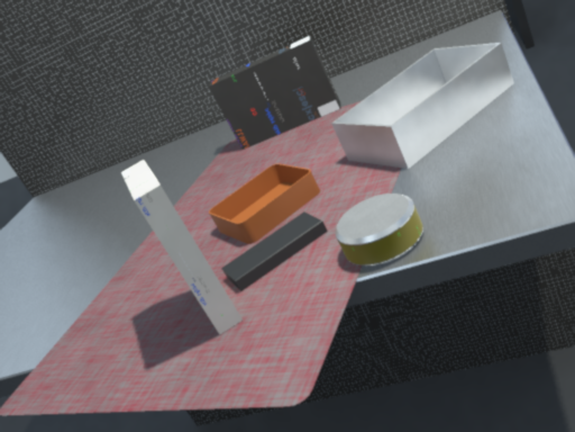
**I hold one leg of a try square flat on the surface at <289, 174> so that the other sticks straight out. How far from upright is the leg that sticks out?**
90°

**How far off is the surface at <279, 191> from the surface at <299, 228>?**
17 cm

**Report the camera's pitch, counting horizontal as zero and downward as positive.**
24°

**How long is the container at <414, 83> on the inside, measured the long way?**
20 cm

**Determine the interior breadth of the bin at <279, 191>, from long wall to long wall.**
10 cm

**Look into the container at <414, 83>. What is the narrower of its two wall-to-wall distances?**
12 cm

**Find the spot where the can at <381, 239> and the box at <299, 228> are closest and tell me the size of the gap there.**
5 cm

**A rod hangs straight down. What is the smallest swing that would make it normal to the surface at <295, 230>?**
1°

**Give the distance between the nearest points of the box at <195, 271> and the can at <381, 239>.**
12 cm

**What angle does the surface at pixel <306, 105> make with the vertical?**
0°

